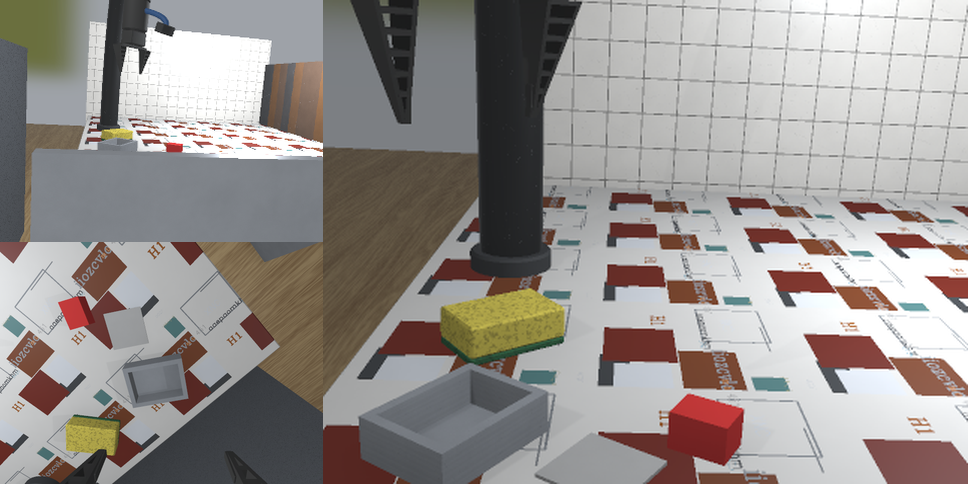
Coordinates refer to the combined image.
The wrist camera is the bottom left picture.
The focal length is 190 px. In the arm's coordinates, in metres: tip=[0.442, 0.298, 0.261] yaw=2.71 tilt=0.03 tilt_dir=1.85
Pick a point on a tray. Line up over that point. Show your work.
Tray: at (155, 381)
Where the gripper would land: (164, 355)
Offset right in the image ≈ -0.015 m
Offset up in the image ≈ -0.047 m
Image right, in the arm's axes = (cos(yaw), sin(yaw)) = (cos(2.71), sin(2.71)) = (-0.908, 0.418)
Image up, in the arm's axes = (-sin(yaw), cos(yaw)) = (-0.418, -0.908)
Move = offset right · image right + offset up · image up = -0.015 · (-0.908, 0.418) + (-0.047) · (-0.418, -0.908) = (0.033, 0.036) m
Target = tip + move = (0.442, 0.298) + (0.033, 0.036) = (0.475, 0.334) m
Length of the move = √(0.033² + 0.036²) = 0.049 m
Lined up already (within 0.02 m)? 0.049 ≥ 0.02, so no
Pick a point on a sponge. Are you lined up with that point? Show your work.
Sponge: at (92, 434)
Where the gripper would land: (164, 355)
Offset right in the image ≈ -0.127 m
Offset up in the image ≈ -0.138 m
Image right, in the arm's axes = (cos(yaw), sin(yaw)) = (cos(2.71), sin(2.71)) = (-0.908, 0.418)
Image up, in the arm's axes = (-sin(yaw), cos(yaw)) = (-0.418, -0.908)
Move = offset right · image right + offset up · image up = -0.127 · (-0.908, 0.418) + (-0.138) · (-0.418, -0.908) = (0.173, 0.072) m
Target = tip + move = (0.442, 0.298) + (0.173, 0.072) = (0.615, 0.370) m
Length of the move = √(0.173² + 0.072²) = 0.187 m
Lined up (within 0.02 m)? 0.187 ≥ 0.02, so no
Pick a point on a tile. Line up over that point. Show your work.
Tile: at (126, 328)
Where the gripper would land: (164, 355)
Offset right in the image ≈ -0.062 m
Offset up in the image ≈ 0.046 m
Image right, in the arm's axes = (cos(yaw), sin(yaw)) = (cos(2.71), sin(2.71)) = (-0.908, 0.418)
Image up, in the arm's axes = (-sin(yaw), cos(yaw)) = (-0.418, -0.908)
Move = offset right · image right + offset up · image up = -0.062 · (-0.908, 0.418) + 0.046 · (-0.418, -0.908) = (0.037, -0.068) m
Target = tip + move = (0.442, 0.298) + (0.037, -0.068) = (0.479, 0.230) m
Length of the move = √(0.037² + (-0.068)²) = 0.077 m
Lined up already (within 0.02 m)? 0.077 ≥ 0.02, so no
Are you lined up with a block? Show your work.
Block: at (76, 312)
Where the gripper would land: (164, 355)
Offset right in the image ≈ -0.128 m
Offset up in the image ≈ 0.072 m
Image right, in the arm's axes = (cos(yaw), sin(yaw)) = (cos(2.71), sin(2.71)) = (-0.908, 0.418)
Image up, in the arm's axes = (-sin(yaw), cos(yaw)) = (-0.418, -0.908)
Move = offset right · image right + offset up · image up = -0.128 · (-0.908, 0.418) + 0.072 · (-0.418, -0.908) = (0.086, -0.119) m
Target = tip + move = (0.442, 0.298) + (0.086, -0.119) = (0.528, 0.179) m
Length of the move = √(0.086² + (-0.119)²) = 0.147 m
Lined up (within 0.02 m)? 0.147 ≥ 0.02, so no
